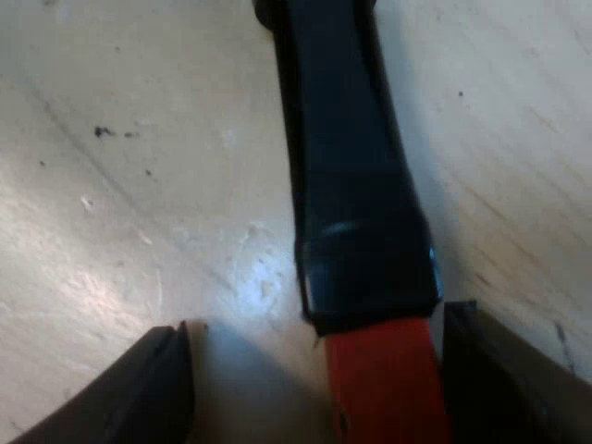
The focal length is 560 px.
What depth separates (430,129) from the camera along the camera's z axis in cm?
13.0

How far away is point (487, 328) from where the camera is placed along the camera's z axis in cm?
10.2

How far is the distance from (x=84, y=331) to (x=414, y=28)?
0.10 m

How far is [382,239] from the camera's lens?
0.334 feet

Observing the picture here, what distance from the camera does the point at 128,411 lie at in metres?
0.08

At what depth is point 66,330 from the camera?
12.9 centimetres

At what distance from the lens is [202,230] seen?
0.13 m

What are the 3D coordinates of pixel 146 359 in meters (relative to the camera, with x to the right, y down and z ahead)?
(-0.027, 0.022, 0.096)

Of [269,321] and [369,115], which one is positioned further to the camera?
[269,321]

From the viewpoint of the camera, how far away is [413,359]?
10.2cm

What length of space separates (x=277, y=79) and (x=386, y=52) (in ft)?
0.09

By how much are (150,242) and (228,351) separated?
0.03m

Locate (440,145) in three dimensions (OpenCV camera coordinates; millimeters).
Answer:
(31, -20, 130)

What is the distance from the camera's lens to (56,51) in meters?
0.13

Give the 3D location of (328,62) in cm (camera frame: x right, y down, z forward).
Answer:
(0.5, -3.2, 10.6)

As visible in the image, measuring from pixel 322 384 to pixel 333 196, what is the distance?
47 mm

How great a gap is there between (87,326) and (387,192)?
0.246ft

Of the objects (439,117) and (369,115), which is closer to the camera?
(369,115)

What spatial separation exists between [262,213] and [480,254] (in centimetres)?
5.0

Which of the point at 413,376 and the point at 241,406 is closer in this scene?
the point at 413,376

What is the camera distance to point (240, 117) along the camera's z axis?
5.17 inches
